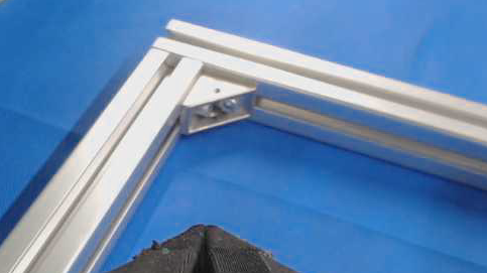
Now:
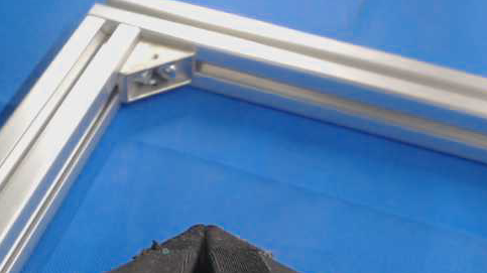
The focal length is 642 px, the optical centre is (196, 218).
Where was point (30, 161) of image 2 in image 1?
[95, 192]
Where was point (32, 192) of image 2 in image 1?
[97, 223]
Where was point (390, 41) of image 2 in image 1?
[448, 80]
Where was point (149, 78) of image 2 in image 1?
[210, 111]
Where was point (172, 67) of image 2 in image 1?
[233, 102]
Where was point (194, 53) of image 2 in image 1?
[255, 88]
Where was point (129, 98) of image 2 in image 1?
[190, 130]
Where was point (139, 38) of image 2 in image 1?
[201, 72]
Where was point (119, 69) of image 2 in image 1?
[182, 101]
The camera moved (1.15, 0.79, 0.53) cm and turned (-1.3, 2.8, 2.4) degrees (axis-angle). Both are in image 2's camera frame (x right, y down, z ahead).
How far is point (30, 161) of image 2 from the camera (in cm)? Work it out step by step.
Same point in image 1: (95, 192)
Lens distortion: small
Without the rotation = (95, 192) rotated by (1.3, -2.8, -2.4) degrees = (61, 182)
Parallax in x = 61 - 30 = 31 px
Pixels from centre = 61 - 196 = -135 px
Depth = (focal length * move right - pixels from centre * move ahead) / parallax = (642 * 1.15 - (-135) * 0.53) / 31 = (738.3 - (-71.55)) / 31 = 809.85 / 31 = 26.1 cm
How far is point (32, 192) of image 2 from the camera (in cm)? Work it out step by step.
Same point in image 1: (97, 223)
Lens distortion: small
Without the rotation = (97, 223) rotated by (1.3, -2.8, -2.4) degrees = (65, 213)
Parallax in x = 65 - 32 = 33 px
Pixels from centre = 65 - 196 = -131 px
Depth = (focal length * move right - pixels from centre * move ahead) / parallax = (642 * 1.15 - (-131) * 0.53) / 33 = (738.3 - (-69.43)) / 33 = 807.73 / 33 = 24.5 cm
